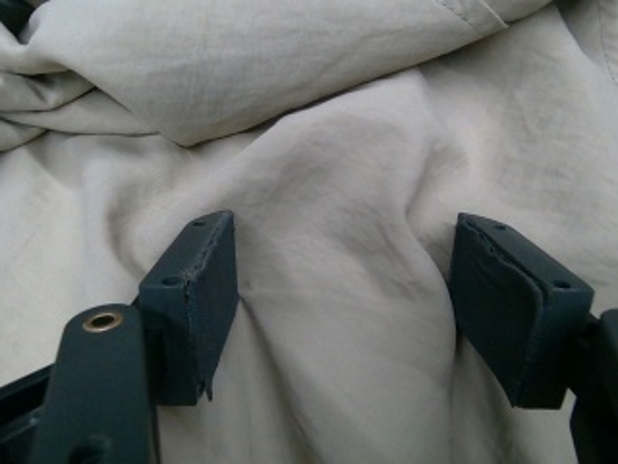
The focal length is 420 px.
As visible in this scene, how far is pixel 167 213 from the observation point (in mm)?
108

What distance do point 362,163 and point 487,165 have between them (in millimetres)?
38

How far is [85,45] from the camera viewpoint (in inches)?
4.64

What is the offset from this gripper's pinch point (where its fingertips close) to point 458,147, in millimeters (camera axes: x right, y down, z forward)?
(34, -32, 6)

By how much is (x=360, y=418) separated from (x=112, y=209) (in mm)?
81

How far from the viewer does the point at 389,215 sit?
0.329 ft

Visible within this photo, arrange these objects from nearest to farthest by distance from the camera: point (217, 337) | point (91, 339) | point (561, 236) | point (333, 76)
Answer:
point (91, 339)
point (217, 337)
point (561, 236)
point (333, 76)

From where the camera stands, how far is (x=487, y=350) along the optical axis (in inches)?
3.20

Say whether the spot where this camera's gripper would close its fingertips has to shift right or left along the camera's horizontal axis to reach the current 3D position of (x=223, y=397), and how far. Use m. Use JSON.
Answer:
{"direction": "left", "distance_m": 0.027}

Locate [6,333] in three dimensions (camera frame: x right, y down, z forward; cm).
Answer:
(-7.3, 2.5, 10.0)

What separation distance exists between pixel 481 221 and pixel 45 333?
0.11 metres

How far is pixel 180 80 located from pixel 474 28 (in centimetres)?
8.5

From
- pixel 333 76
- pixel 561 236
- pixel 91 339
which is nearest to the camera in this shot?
pixel 91 339

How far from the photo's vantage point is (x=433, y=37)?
0.396ft

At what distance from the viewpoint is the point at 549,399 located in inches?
2.82

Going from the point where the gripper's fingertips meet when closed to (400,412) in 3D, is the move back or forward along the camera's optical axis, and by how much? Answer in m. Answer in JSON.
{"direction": "back", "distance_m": 0.028}

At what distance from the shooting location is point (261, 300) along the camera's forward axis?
9.8 centimetres

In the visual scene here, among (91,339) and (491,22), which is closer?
(91,339)

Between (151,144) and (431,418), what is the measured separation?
0.11m

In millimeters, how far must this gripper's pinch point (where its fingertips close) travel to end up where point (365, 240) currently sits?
14

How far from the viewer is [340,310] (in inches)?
3.72

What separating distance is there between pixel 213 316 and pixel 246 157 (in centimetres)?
4.3

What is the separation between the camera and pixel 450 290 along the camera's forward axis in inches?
3.87

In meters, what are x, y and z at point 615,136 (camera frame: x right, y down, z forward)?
(0.083, -0.026, 0.113)

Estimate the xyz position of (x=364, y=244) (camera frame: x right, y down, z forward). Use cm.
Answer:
(1.3, 0.3, 10.0)

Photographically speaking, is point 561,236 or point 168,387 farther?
point 561,236
